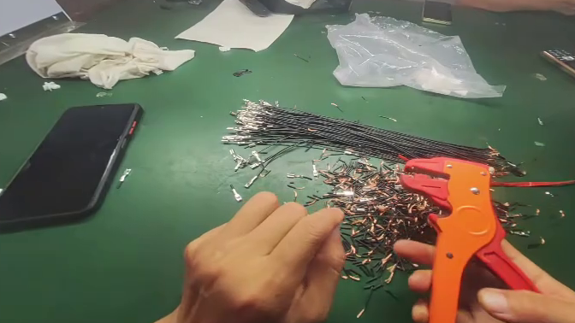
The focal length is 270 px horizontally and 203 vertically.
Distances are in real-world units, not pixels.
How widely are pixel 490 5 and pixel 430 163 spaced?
2.528 ft

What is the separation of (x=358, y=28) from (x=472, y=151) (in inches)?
12.60

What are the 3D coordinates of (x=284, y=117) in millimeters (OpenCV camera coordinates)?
(-3, -73, 343)

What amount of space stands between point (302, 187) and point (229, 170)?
8.2 cm

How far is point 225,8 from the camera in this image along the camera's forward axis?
560mm

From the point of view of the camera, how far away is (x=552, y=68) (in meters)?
0.409

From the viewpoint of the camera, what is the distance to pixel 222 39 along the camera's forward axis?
471 millimetres

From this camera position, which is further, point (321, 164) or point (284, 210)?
point (321, 164)

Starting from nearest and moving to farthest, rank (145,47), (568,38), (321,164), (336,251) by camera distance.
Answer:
(336,251) → (321,164) → (145,47) → (568,38)

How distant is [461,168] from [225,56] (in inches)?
16.61

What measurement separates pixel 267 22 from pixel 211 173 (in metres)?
0.447

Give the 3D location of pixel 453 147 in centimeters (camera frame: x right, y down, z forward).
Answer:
(20.0, -1.7, 30.5)

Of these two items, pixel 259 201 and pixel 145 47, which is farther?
pixel 145 47

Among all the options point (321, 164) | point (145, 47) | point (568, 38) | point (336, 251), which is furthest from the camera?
point (568, 38)

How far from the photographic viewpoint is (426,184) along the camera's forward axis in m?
0.214

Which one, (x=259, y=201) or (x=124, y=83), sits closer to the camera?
(x=259, y=201)

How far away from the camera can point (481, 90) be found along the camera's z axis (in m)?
0.328

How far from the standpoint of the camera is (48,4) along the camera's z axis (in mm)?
474

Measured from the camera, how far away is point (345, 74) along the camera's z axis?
1.228ft

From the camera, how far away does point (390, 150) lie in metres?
0.312

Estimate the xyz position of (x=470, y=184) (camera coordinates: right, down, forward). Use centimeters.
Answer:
(14.2, 2.6, 20.4)

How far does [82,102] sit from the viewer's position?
15.13 inches

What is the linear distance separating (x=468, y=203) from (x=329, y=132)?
177mm
